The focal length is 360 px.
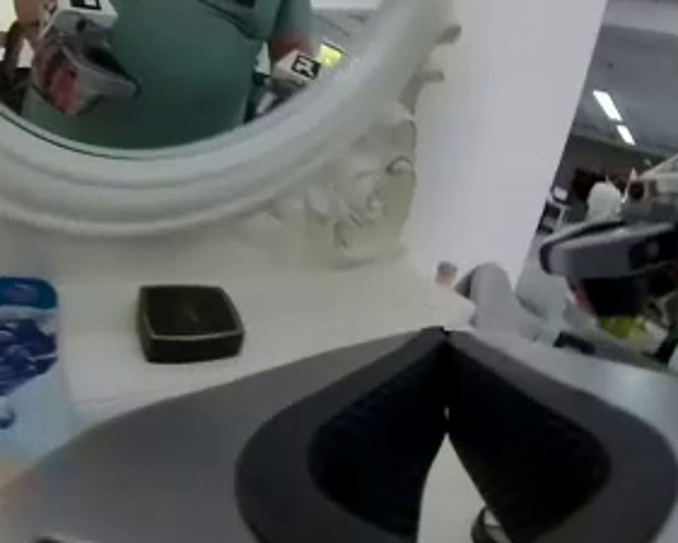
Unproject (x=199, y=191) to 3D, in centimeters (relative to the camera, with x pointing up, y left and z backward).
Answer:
(5.5, 10.7, -27.5)

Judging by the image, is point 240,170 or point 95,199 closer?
point 95,199

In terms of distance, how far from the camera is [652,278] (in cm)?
23.9

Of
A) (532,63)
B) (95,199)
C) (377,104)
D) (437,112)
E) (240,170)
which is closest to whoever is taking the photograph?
(95,199)

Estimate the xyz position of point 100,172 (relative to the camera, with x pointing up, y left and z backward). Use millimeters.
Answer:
(57, 166, -236)

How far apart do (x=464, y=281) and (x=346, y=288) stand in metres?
0.423

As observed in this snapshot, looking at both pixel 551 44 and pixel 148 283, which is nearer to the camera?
pixel 148 283

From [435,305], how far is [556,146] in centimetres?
68.8

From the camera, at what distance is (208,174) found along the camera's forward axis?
0.909 feet

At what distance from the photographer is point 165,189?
26.1 cm

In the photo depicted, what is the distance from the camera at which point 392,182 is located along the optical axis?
0.415m

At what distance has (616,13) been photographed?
5.516 ft

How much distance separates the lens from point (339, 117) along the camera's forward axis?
0.314 meters

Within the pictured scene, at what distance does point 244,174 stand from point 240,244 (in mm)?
72

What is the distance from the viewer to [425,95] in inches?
15.29

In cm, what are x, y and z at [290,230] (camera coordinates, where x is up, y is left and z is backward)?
(3.9, 4.7, -36.5)

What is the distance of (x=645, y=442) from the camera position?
0.176ft

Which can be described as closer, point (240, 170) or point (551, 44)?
point (240, 170)

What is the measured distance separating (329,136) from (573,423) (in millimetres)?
301

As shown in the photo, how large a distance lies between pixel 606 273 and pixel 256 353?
0.851 feet

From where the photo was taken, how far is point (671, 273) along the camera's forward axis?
22.4cm

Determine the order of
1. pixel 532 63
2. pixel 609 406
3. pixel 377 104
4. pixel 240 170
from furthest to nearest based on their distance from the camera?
pixel 532 63
pixel 377 104
pixel 240 170
pixel 609 406

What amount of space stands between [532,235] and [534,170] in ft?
0.864
